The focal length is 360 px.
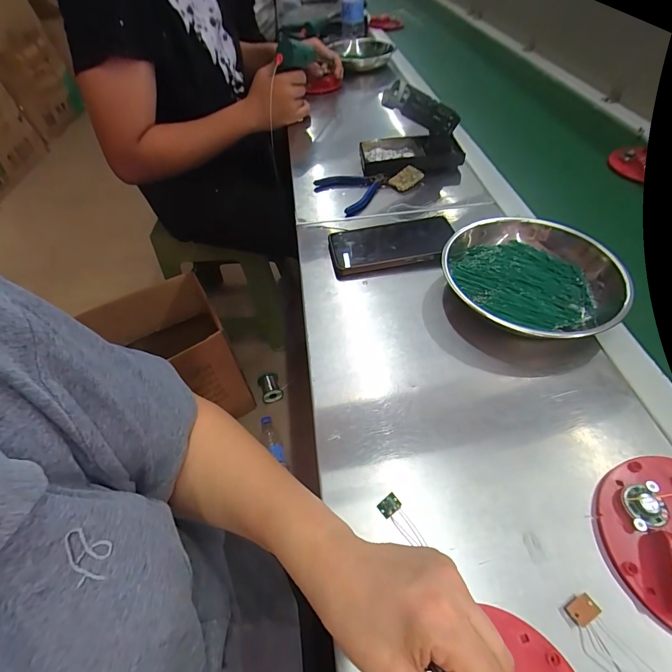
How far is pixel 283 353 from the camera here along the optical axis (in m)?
1.289

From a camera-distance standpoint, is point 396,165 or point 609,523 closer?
point 609,523

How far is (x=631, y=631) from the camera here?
238 millimetres

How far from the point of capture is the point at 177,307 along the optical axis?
1069 millimetres

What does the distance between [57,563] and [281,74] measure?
2.765 ft

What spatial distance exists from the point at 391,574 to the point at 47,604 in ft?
0.535

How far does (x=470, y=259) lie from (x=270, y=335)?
0.931m

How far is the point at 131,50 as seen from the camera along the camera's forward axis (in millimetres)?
645

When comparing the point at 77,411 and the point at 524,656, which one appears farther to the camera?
the point at 524,656

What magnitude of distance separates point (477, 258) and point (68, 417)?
16.98 inches

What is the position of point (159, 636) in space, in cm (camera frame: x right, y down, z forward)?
(-9.4, 16.0, 19.1)

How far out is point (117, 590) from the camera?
0.588 ft

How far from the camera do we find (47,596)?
15.8 centimetres

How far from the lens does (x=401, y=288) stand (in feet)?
1.416

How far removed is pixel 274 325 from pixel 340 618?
3.686 ft

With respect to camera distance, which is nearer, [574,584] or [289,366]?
[574,584]

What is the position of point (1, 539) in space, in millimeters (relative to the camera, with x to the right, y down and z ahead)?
(-128, 78, 137)

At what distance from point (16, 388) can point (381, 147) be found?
638 millimetres

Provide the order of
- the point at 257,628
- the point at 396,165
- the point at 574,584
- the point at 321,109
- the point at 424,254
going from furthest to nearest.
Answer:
the point at 321,109 > the point at 396,165 > the point at 424,254 > the point at 257,628 > the point at 574,584

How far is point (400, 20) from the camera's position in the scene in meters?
1.337

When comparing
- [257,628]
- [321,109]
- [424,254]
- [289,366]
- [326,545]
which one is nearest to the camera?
[326,545]

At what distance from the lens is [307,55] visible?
0.805 metres

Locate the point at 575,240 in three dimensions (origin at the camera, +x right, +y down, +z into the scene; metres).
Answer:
(0.274, -0.110, 0.412)
